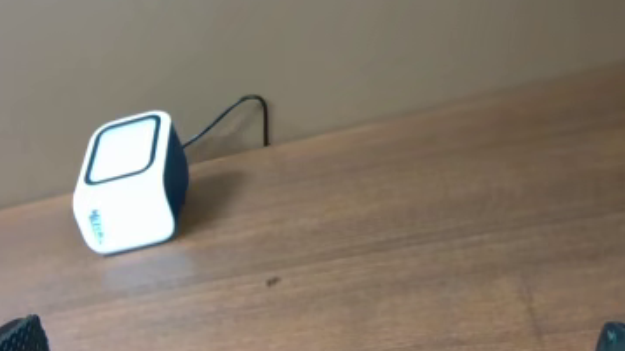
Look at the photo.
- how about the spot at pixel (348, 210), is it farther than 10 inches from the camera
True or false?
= True.
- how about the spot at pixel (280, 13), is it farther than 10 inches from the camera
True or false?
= True.
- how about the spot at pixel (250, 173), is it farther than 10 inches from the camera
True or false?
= True.
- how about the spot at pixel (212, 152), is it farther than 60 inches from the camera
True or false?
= False.
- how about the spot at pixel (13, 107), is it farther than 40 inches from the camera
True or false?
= False.
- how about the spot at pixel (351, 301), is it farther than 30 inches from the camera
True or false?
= False.
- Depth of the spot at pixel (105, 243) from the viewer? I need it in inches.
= 20.7
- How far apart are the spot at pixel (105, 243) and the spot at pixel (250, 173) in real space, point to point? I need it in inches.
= 6.3
